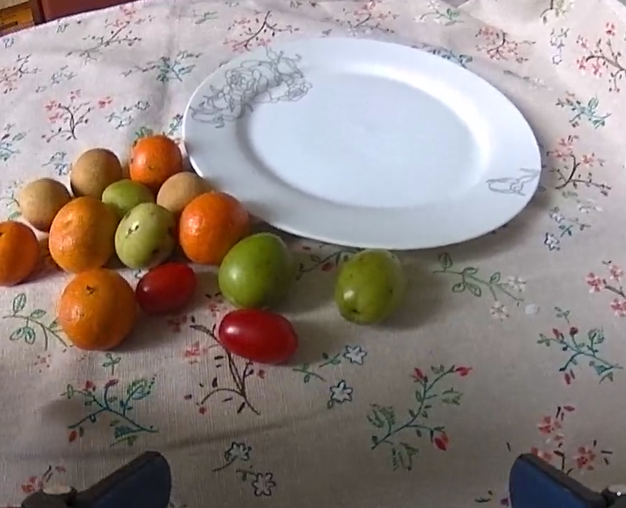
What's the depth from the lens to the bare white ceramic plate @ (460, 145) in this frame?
~0.302 m

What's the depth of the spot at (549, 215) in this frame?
~0.268 m

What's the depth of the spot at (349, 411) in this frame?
~0.193 m

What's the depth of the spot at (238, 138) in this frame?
~0.287 m

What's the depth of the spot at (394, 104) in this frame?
~0.327 m

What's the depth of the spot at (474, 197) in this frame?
~0.263 m

